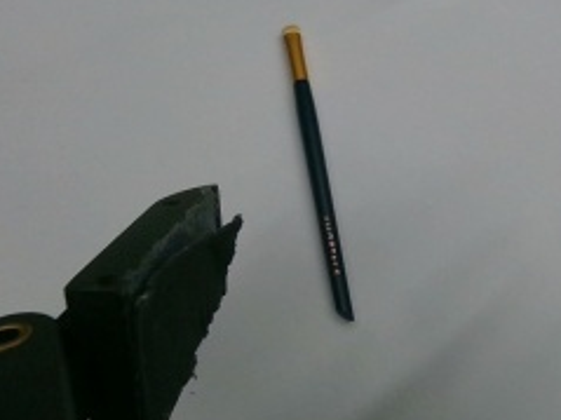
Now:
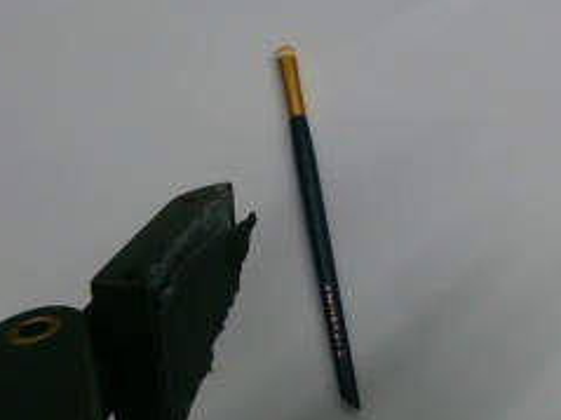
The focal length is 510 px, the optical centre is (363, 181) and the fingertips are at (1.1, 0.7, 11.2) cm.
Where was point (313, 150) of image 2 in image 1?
[314, 113]
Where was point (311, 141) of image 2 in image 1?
[313, 106]
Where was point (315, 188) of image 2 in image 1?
[319, 155]
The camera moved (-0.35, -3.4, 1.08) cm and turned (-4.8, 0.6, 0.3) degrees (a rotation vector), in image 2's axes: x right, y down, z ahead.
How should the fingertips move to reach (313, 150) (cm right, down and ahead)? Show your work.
In image 1: (314, 113)
Lens distortion: small
Without the rotation = (314, 113) rotated by (4.8, -0.6, -0.3) degrees = (307, 69)
Parallax in y = 69 - 150 = -81 px
Pixels from centre = 69 - 181 = -112 px
Depth = (focal length × move down - pixels from centre × move ahead) / parallax = (510 × (-3.4) - (-112) × 1.08) / (-81) = (-1734 - (-120.96)) / (-81) = -1613.04 / (-81) = 19.9 cm
Right of the camera = (x - centre x) × depth / focal length = (313 - 363) × 19.9 / 510 = -2.0 cm
Down from the camera = (y - centre y) × depth / focal length = (150 - 181) × 19.9 / 510 = -1.2 cm
From the fingertips = (right, down, depth) - fingertips = (-2.0, -1.2, 19.9) - (1.1, 0.7, 11.2) = (-3.1, -1.9, 8.7) cm
Between the fingers? no
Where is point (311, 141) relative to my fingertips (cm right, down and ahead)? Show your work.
In image 1: (313, 106)
Lens distortion: small
Without the rotation = (313, 106) rotated by (4.8, -0.6, -0.3) degrees = (306, 62)
Parallax in y = 62 - 141 = -79 px
Pixels from centre = 62 - 181 = -119 px
Depth = (focal length × move down - pixels from centre × move ahead) / parallax = (510 × (-3.4) - (-119) × 1.08) / (-79) = (-1734 - (-128.52)) / (-79) = -1605.48 / (-79) = 20.3 cm
Right of the camera = (x - centre x) × depth / focal length = (311 - 363) × 20.3 / 510 = -2.1 cm
Down from the camera = (y - centre y) × depth / focal length = (141 - 181) × 20.3 / 510 = -1.6 cm
From the fingertips = (right, down, depth) - fingertips = (-2.1, -1.6, 20.3) - (1.1, 0.7, 11.2) = (-3.2, -2.3, 9.1) cm
Between the fingers? no
